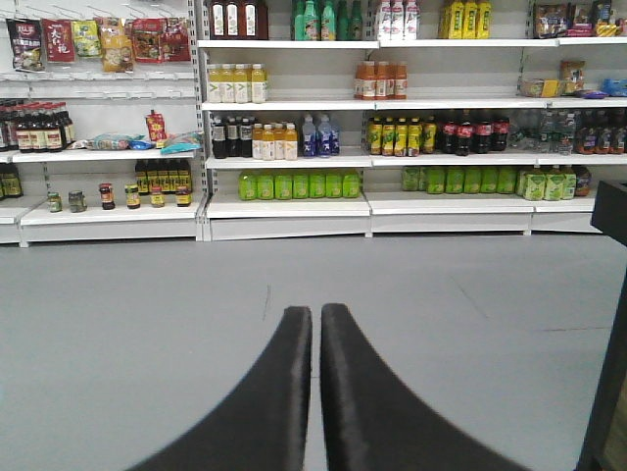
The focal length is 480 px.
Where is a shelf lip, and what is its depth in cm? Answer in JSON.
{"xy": [225, 205], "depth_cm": 265.7}
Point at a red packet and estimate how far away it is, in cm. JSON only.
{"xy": [57, 29], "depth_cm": 251.5}
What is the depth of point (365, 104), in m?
2.471
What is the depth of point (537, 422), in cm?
136.0
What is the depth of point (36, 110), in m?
2.527
